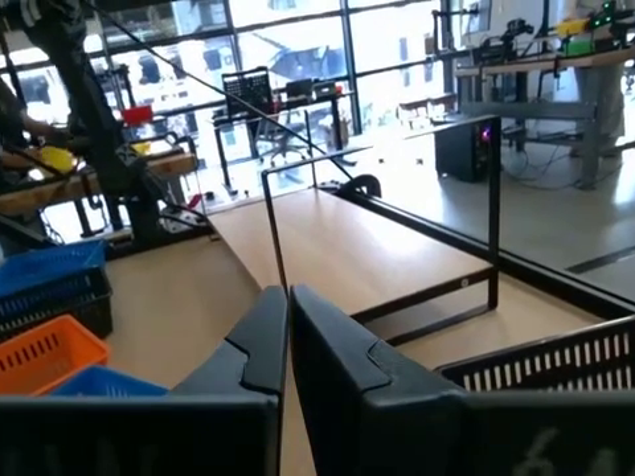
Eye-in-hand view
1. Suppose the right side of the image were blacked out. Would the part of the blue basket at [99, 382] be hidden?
No
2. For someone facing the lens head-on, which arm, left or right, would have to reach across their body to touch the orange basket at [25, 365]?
Left
